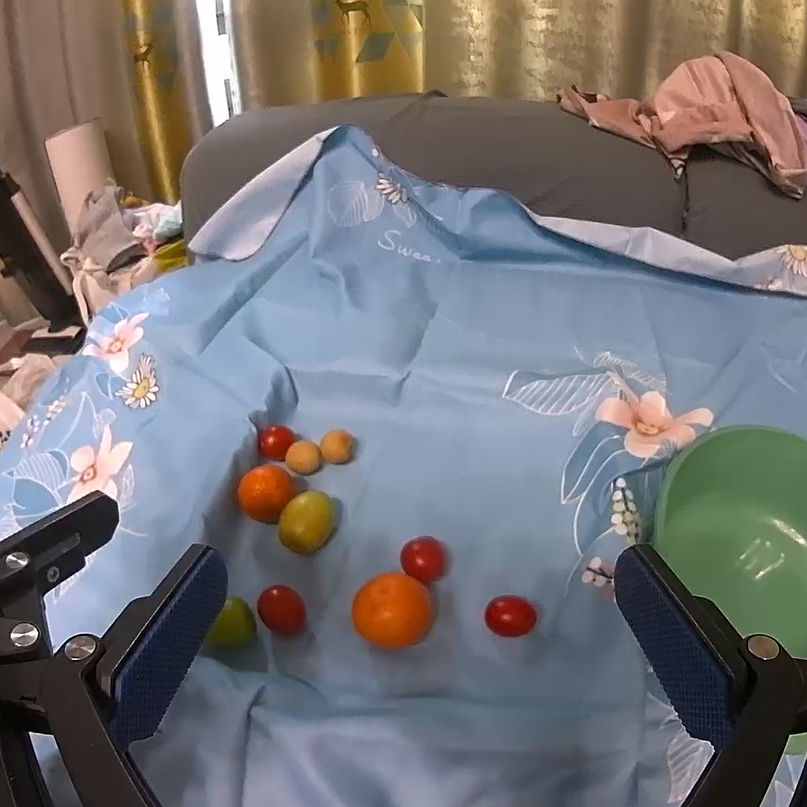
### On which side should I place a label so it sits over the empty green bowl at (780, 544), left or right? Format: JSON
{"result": "right"}

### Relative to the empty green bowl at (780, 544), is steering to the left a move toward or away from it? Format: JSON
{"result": "away from"}

